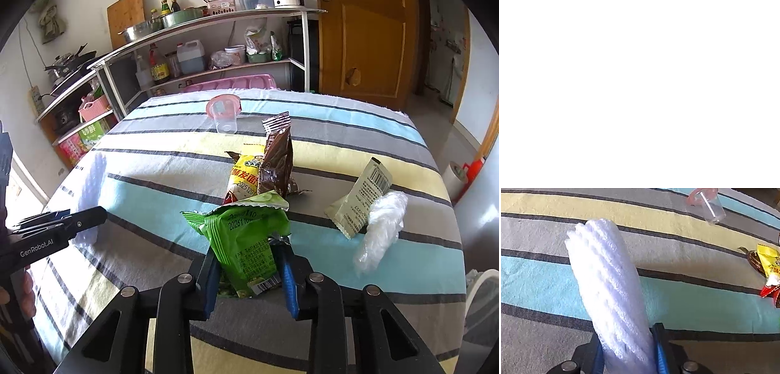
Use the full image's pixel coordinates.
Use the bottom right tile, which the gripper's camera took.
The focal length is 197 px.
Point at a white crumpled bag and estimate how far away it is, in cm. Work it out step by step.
Position in the image: (610, 290)
Endpoints: (592, 324), (645, 307)
Size in the image = √((645 - 592)² + (324 - 307)²) = 56 px
Actual size ≈ 3.0 cm
Depth = focal length · actual size / size in the image = 197 · 3.0 / 56 = 10.6 cm
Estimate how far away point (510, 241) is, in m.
0.157
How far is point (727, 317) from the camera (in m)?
0.153
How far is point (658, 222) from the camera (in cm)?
21.0
